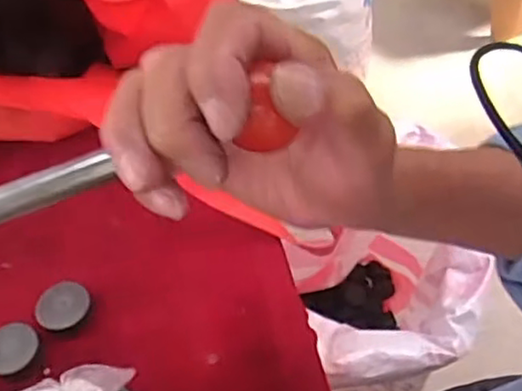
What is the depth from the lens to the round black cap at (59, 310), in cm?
43.1
